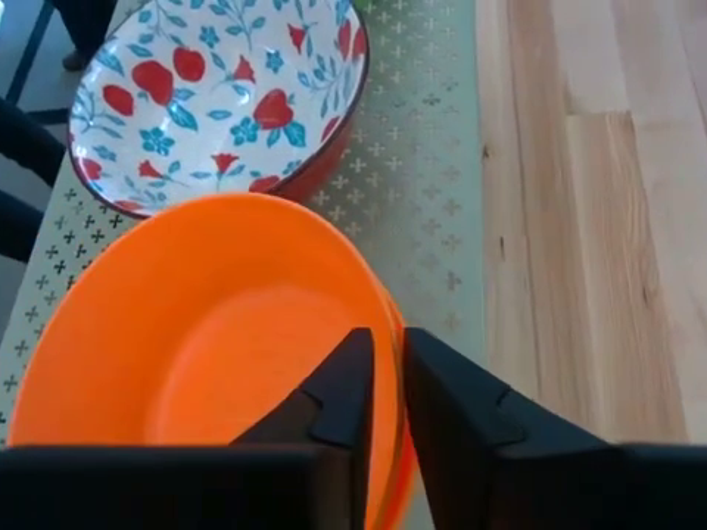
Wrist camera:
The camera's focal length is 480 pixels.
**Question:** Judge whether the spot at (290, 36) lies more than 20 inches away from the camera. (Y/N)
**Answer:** N

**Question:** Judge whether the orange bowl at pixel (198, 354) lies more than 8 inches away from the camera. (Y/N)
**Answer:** N

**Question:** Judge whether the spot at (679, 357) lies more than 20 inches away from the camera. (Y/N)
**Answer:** N

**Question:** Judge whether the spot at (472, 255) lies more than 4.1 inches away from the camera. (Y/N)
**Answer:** Y

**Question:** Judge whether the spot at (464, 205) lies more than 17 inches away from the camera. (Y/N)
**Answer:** N

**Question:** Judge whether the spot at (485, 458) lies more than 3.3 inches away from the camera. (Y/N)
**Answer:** N

